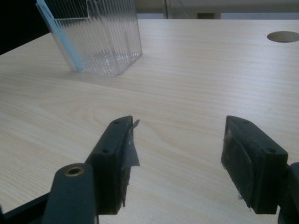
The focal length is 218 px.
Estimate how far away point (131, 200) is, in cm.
16.7
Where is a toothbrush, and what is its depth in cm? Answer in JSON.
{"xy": [60, 38], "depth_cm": 31.5}
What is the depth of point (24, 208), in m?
0.063
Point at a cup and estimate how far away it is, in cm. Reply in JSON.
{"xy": [98, 38], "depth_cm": 28.7}
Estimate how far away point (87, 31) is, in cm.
28.6
